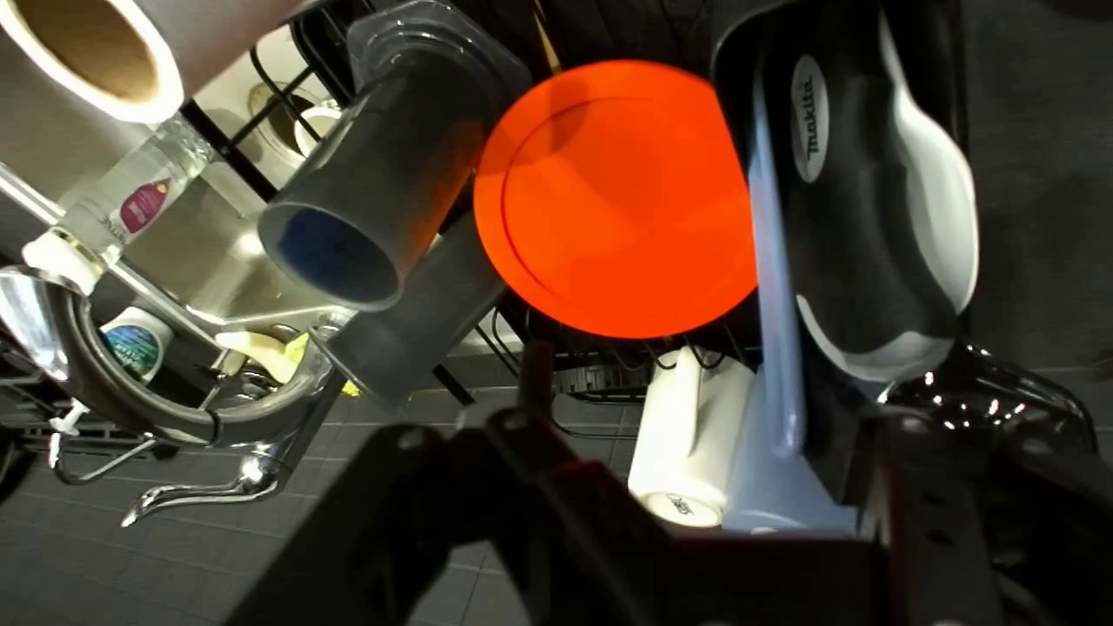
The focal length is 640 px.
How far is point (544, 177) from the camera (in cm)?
33.8
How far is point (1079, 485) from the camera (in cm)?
10.4
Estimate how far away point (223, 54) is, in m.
0.182
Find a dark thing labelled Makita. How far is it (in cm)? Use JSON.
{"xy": [835, 226], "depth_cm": 18.1}
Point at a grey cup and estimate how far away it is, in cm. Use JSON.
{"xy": [383, 175], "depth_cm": 26.7}
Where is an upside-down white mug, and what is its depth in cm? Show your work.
Position in the image: (669, 442)
Opposite edges: (640, 426), (735, 446)
Apparent size = √((735 - 640)² + (446 - 426)²) = 97 px
Actual size ≈ 6.6 cm
Distance = focal length · actual size / apparent size = 640 · 6.6 / 97 = 43.5 cm
